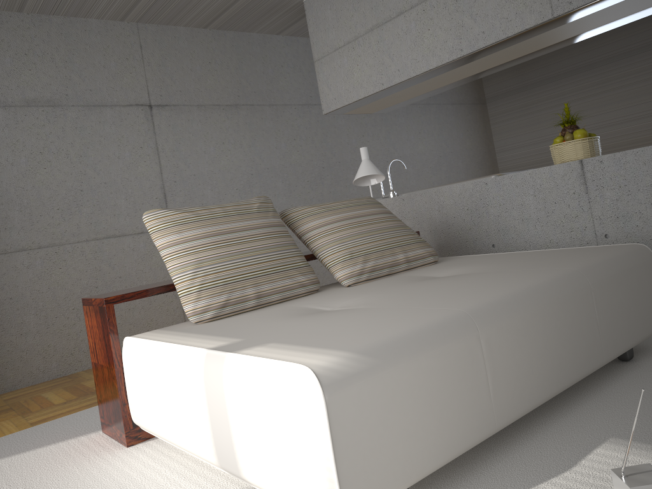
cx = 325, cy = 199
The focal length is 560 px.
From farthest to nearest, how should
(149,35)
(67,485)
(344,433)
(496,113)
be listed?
1. (496,113)
2. (149,35)
3. (67,485)
4. (344,433)

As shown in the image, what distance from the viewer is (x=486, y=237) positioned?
14.1 feet

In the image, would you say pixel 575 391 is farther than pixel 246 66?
No

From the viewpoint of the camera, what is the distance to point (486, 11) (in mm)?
4089

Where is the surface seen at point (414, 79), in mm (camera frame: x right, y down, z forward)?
(747, -1018, 4766)

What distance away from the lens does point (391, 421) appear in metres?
1.60

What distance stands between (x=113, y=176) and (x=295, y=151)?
2.10 metres

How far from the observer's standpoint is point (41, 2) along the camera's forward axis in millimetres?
4783

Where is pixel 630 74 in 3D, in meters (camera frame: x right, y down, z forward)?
(3.90, -1.60, 7.22)

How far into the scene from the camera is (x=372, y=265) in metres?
3.20

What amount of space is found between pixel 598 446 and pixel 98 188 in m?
4.47

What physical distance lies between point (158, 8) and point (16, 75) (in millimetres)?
1381

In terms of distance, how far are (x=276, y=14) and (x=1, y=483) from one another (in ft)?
15.7

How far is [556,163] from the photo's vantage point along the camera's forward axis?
13.4 feet

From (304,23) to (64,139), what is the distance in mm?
2884

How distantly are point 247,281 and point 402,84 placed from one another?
2.72 metres

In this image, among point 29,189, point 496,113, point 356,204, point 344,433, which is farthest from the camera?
point 496,113

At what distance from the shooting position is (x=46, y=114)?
16.1 ft

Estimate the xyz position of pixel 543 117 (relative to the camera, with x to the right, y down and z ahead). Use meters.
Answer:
(3.17, -1.19, 8.20)

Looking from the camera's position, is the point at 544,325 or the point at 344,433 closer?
the point at 344,433

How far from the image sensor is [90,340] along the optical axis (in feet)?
9.74

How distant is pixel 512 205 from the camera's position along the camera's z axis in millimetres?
4094

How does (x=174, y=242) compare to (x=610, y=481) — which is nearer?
(x=610, y=481)
